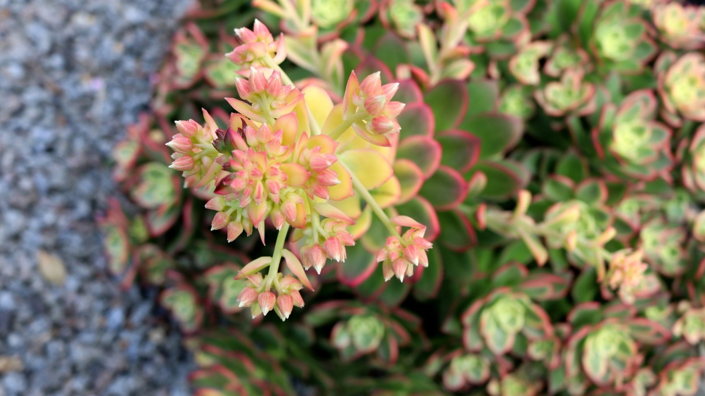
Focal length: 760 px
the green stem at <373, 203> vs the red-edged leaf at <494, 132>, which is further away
The red-edged leaf is further.
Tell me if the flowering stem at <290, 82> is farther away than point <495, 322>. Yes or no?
No.
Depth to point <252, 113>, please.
It's about 28.4 cm away.
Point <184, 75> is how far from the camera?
It's roughly 52.6 cm from the lens.
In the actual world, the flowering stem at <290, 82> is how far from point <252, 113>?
They're about 3.2 cm apart.
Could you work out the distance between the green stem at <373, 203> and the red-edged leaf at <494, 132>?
approx 15.8 cm
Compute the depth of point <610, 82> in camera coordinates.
It's about 48.9 cm away.
